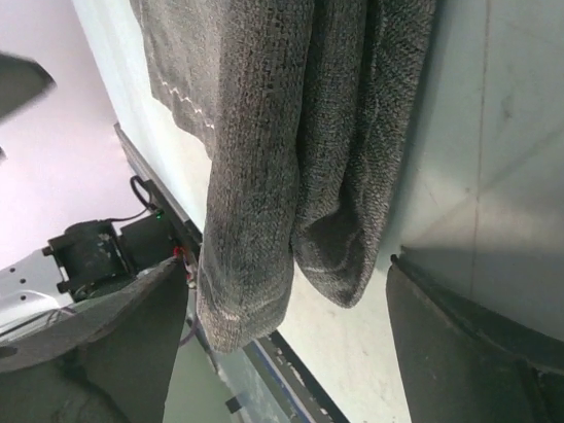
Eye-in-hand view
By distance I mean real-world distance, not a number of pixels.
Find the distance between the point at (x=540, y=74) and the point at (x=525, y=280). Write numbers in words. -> Five centimetres.
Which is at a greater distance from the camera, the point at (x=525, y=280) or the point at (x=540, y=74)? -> The point at (x=525, y=280).
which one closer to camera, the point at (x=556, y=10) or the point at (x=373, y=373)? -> The point at (x=556, y=10).
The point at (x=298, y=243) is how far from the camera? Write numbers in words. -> Fourteen centimetres.
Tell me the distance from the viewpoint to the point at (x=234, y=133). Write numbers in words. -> Ten centimetres.
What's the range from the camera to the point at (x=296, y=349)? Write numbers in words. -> Thirty-two centimetres.
